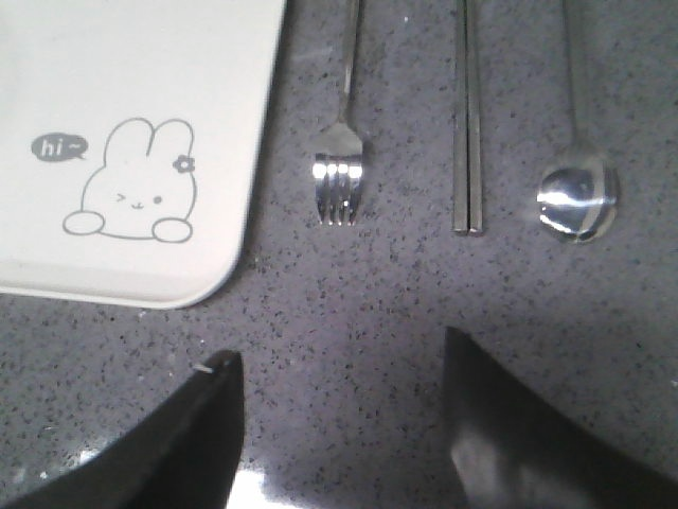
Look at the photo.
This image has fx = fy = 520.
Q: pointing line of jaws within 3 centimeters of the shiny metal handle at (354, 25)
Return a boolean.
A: False
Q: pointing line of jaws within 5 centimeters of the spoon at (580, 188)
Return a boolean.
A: False
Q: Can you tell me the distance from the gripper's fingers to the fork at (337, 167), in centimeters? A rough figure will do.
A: Approximately 16 centimeters.
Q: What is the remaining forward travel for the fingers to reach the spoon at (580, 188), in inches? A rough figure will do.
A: Roughly 6 inches.
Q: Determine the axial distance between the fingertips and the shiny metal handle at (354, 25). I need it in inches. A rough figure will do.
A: 9 inches or so.
